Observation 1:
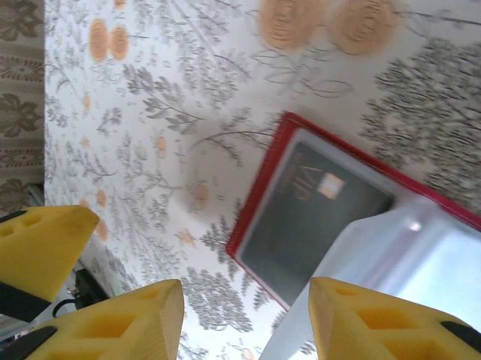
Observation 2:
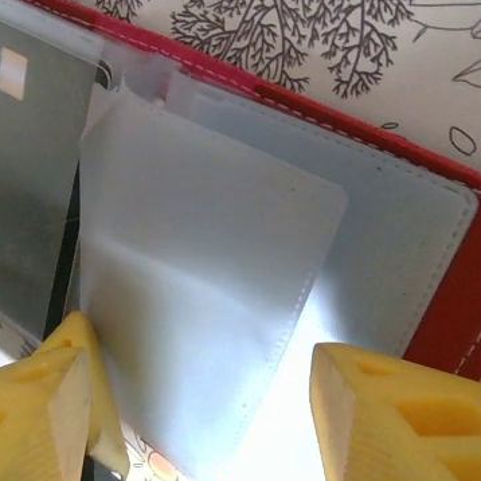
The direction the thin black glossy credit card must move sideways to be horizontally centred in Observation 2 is right.
